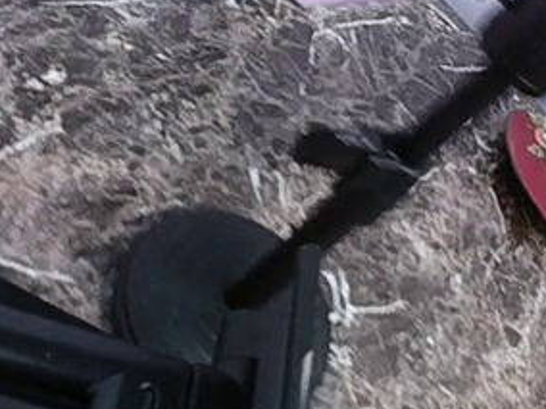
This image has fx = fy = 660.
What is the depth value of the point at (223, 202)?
The camera is 36 cm from the point at (223, 202).
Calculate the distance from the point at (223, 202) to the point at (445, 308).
15 cm
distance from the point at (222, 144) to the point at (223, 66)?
Best guess: 7 cm.
